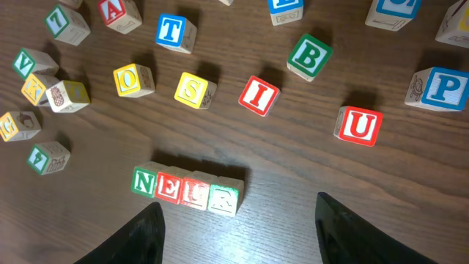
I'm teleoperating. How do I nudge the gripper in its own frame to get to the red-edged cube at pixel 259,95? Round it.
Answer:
Shift 3 centimeters right, 1 centimeter up and 15 centimeters forward.
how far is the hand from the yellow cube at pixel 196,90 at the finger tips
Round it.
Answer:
About 17 centimeters.
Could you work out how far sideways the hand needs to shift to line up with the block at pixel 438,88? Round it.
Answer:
About 16 centimeters right.
